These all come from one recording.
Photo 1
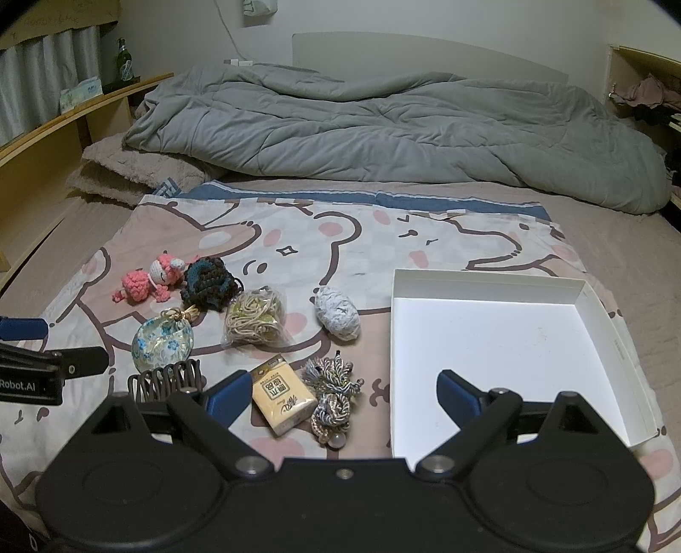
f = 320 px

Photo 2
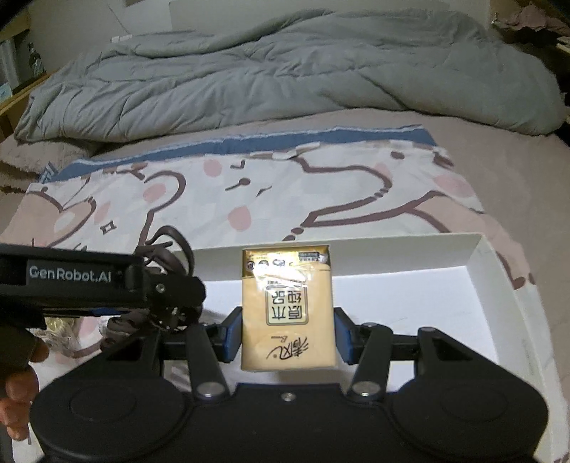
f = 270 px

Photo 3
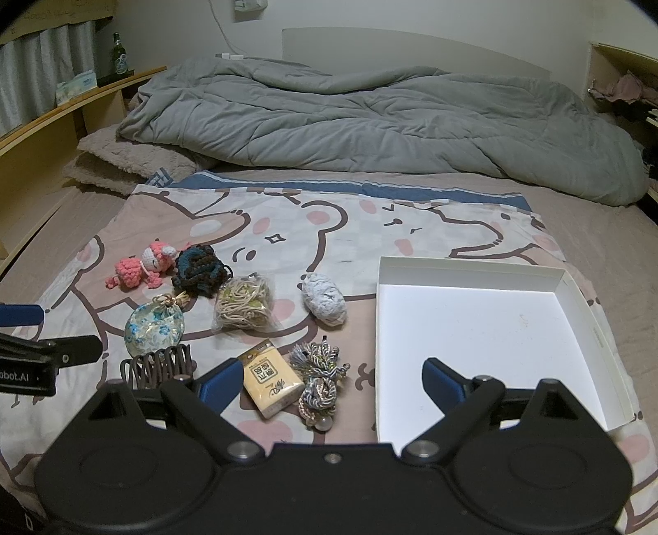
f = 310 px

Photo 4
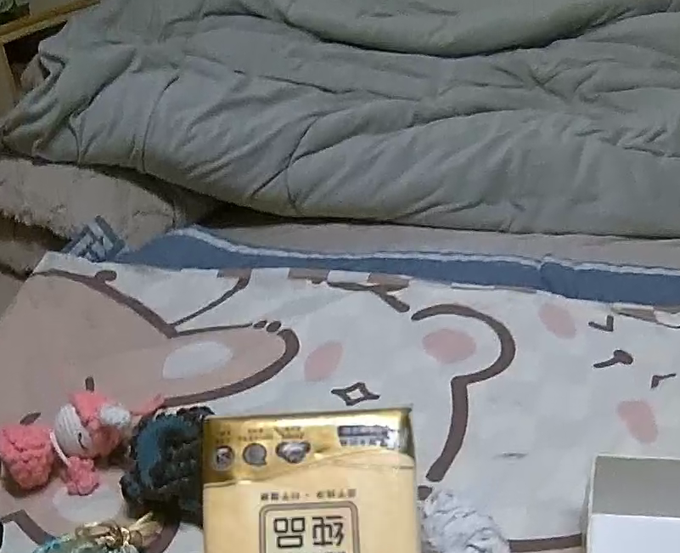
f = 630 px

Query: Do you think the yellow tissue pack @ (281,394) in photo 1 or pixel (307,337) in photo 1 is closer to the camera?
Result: the yellow tissue pack @ (281,394) in photo 1
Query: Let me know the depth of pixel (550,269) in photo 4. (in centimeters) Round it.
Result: approximately 62 cm
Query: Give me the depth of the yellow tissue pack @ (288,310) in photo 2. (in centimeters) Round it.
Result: approximately 13 cm
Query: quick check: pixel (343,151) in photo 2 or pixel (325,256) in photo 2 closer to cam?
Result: pixel (325,256) in photo 2
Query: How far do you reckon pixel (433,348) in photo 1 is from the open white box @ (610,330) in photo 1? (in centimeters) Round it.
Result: approximately 26 cm
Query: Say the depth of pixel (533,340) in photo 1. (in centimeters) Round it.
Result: approximately 37 cm
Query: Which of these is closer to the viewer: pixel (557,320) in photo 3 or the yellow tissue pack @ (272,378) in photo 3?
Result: the yellow tissue pack @ (272,378) in photo 3
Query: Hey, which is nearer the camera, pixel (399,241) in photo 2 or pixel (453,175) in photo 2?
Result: pixel (399,241) in photo 2
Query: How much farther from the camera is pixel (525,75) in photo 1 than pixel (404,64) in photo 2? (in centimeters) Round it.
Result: 40 cm
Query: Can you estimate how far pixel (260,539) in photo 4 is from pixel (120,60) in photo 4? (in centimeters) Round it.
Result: approximately 79 cm
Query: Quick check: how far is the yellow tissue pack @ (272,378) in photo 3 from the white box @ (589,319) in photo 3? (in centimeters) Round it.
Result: approximately 43 cm
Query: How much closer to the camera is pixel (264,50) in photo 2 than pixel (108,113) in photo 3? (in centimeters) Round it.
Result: 17 cm
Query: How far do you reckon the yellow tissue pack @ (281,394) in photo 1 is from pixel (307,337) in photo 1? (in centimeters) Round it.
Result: approximately 10 cm
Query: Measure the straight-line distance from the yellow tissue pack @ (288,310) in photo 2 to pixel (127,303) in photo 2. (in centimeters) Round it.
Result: approximately 7 cm
